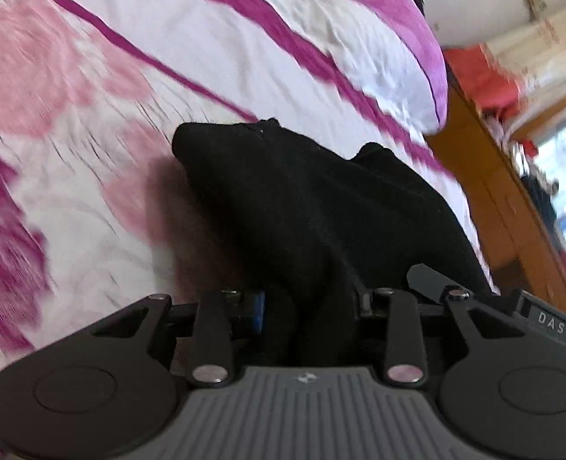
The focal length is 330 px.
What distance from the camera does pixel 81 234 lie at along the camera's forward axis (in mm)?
140

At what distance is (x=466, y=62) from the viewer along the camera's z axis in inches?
78.65

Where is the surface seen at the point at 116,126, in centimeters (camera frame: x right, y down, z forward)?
(-10.5, -6.2, 18.1)

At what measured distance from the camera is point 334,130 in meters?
0.424

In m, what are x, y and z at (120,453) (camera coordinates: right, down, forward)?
(-0.027, 0.037, 0.040)

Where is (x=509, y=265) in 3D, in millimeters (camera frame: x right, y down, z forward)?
(1188, 218, 1447)

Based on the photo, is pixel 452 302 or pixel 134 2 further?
pixel 134 2

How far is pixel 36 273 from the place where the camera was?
11.4cm

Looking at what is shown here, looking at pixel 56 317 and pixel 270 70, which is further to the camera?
pixel 270 70

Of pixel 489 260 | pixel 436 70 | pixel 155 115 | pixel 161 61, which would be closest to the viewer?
pixel 155 115

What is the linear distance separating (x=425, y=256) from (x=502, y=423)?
166mm

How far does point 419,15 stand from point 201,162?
1168 mm

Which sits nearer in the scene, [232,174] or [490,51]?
[232,174]

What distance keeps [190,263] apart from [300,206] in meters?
0.071

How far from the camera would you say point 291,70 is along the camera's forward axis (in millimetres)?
419

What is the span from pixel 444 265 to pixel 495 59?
262.3 cm

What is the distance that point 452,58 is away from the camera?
205.7 centimetres

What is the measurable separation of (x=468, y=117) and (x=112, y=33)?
221.1 centimetres

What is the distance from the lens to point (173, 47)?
0.260 m

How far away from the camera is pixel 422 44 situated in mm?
869

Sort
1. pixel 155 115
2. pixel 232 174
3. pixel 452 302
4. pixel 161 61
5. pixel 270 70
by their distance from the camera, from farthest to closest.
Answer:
pixel 270 70 > pixel 161 61 > pixel 155 115 > pixel 232 174 > pixel 452 302

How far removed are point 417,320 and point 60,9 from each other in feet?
0.962

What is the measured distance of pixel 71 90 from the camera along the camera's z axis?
0.522 feet
